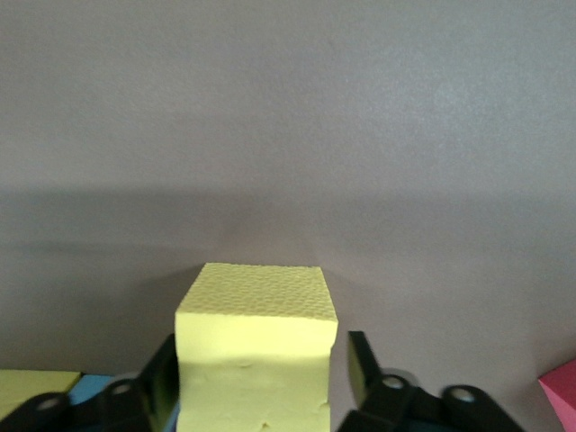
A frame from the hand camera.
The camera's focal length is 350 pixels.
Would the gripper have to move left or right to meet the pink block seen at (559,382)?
right
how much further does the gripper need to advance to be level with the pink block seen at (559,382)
0.9 inches
